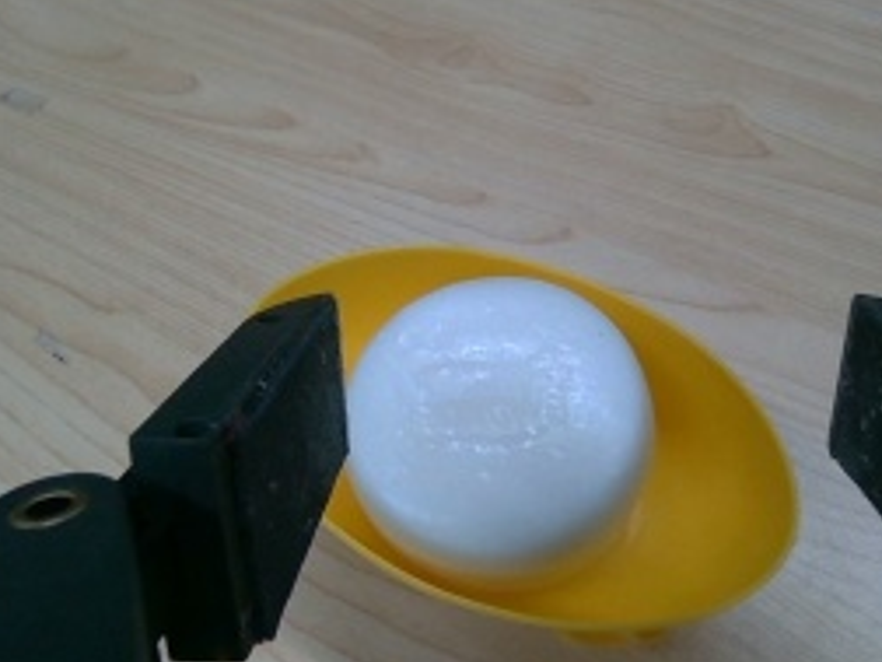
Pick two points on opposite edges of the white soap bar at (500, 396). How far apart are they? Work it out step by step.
Real size ≈ 6.4 cm
Endpoints: (500, 278), (500, 583)
Size in pixels = 583 - 278 = 305 px
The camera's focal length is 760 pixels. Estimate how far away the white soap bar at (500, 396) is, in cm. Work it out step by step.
Distance from the camera = focal length · real size / size in pixels = 760 · 6.4 / 305 = 15.9 cm
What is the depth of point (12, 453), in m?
0.22
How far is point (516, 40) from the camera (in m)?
0.31
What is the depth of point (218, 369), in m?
0.08
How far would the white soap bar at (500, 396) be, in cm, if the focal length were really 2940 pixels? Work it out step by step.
Distance from the camera = focal length · real size / size in pixels = 2940 · 6.4 / 305 = 61.7 cm
